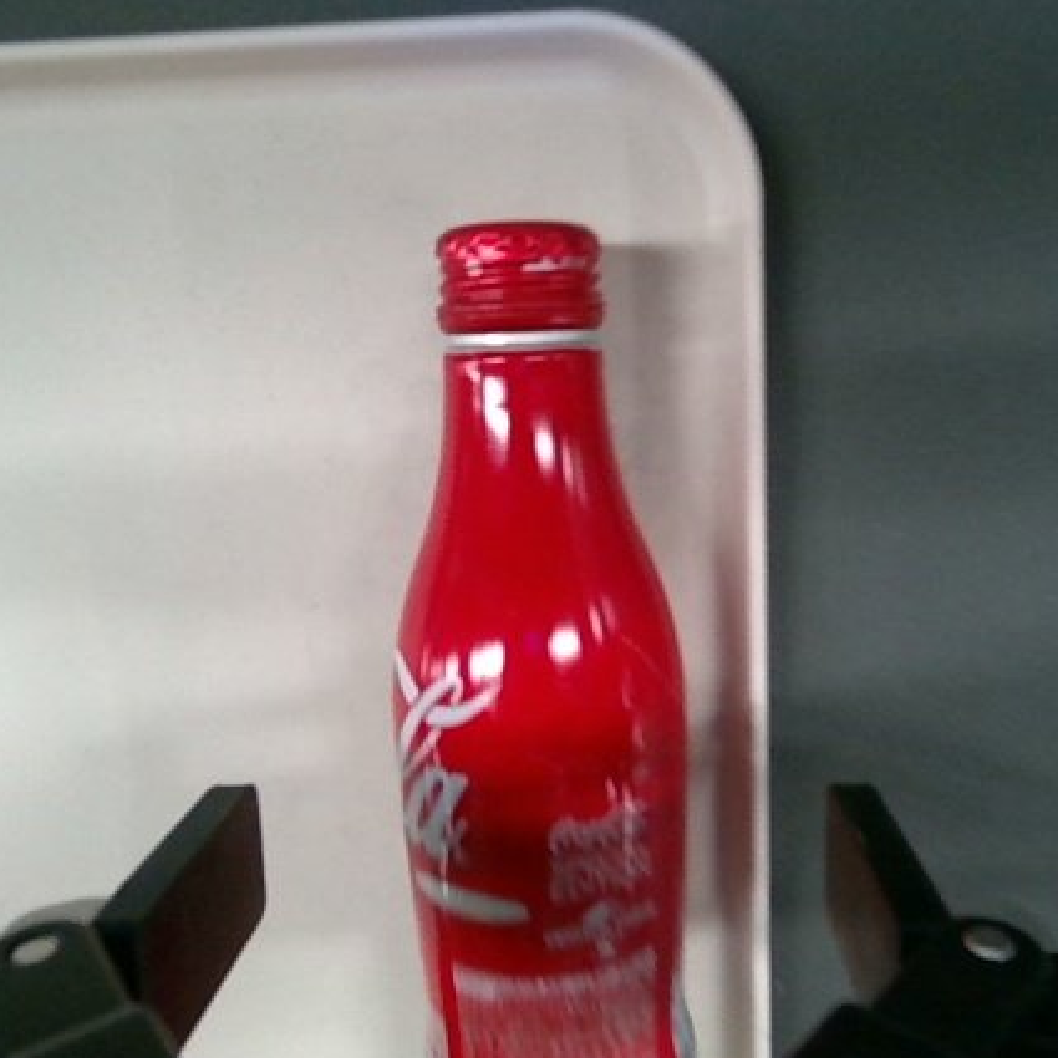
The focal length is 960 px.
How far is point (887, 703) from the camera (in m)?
0.204
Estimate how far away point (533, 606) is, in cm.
16.3
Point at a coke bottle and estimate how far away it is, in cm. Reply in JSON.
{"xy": [536, 670], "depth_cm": 16.0}
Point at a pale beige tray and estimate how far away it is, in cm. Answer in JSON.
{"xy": [110, 501], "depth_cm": 20.7}
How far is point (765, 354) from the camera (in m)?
0.197
